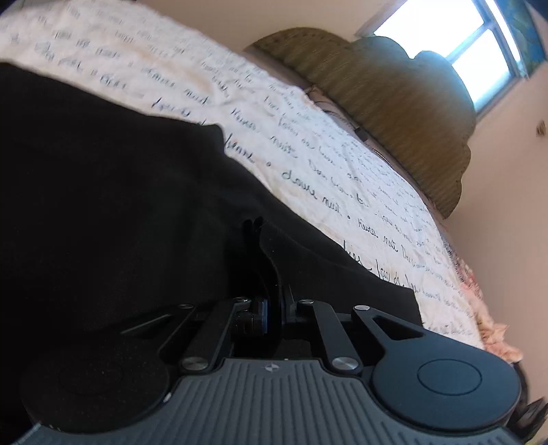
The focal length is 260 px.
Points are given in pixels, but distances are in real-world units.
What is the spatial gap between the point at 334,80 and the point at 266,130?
120.5 cm

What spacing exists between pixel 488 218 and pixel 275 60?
7.387 feet

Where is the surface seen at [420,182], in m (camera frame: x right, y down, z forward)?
(1.223, -0.386, 1.770)

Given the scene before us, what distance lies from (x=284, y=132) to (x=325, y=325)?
30.7 cm

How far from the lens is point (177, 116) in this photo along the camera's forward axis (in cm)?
20.3

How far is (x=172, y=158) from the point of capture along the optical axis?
0.504 feet

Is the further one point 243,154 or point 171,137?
point 243,154

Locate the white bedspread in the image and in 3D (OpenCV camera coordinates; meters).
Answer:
(308, 144), at (0.060, -0.133, 0.374)

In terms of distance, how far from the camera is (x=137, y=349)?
0.061 metres

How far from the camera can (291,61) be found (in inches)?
44.33

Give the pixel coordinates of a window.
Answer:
[455, 37]

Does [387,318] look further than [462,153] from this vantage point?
No

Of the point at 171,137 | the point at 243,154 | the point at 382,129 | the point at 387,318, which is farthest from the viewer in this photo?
the point at 382,129

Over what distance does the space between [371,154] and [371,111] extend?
85.3 centimetres

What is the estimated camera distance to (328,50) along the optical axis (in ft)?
3.547

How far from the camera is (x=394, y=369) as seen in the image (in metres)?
0.054

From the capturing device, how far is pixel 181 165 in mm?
156

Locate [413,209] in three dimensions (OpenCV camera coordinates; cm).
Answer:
(42.0, -6.0, 65.7)

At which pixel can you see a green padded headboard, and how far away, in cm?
(393, 102), 128.9 cm

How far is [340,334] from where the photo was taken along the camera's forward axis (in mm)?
76
